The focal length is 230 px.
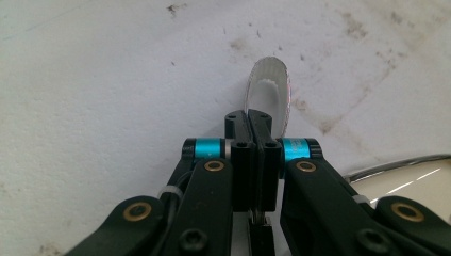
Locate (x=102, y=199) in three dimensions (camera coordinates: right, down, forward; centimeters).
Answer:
(-5.5, 3.2, 10.3)

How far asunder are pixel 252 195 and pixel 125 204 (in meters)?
0.043

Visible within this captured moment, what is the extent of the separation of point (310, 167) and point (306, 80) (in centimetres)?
7.1

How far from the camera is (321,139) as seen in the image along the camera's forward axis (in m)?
0.116

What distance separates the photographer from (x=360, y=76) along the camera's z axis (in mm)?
131

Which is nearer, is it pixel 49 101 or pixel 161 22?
pixel 49 101

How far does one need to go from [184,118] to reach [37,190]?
0.074 meters

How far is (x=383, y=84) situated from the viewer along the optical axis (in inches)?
5.09

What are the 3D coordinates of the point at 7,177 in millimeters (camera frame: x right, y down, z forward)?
(-101, 23, 106)

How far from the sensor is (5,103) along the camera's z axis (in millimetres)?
121

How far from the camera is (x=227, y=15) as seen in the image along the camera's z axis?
0.148 m

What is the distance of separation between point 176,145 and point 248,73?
0.176ft

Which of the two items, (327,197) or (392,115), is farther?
(392,115)

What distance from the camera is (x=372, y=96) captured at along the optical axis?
12.6 cm

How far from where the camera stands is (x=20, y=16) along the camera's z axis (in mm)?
144

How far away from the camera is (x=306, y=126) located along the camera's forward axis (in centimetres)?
11.9

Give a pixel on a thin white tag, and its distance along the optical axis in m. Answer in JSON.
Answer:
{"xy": [272, 96], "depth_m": 0.115}

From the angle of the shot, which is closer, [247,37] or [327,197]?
[327,197]
